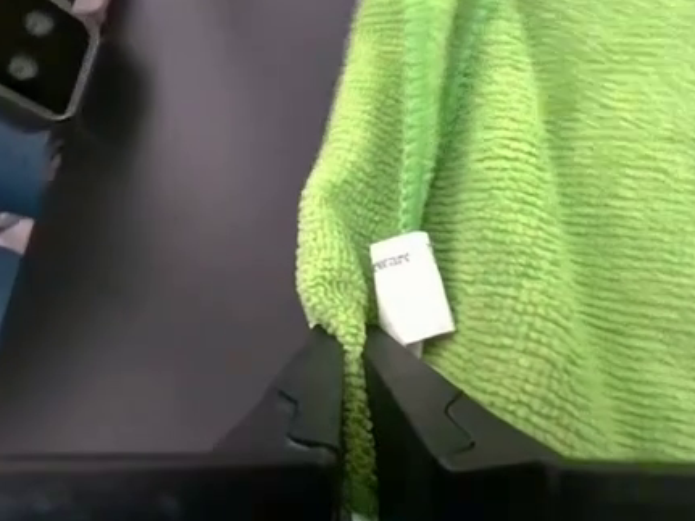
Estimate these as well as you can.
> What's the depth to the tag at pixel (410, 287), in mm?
About 105mm.
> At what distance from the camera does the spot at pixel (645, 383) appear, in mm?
About 97mm.
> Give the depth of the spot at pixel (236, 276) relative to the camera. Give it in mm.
About 146mm.
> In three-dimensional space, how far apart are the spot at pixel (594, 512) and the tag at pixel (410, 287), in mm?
About 69mm.
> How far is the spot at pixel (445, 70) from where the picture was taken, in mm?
About 119mm.
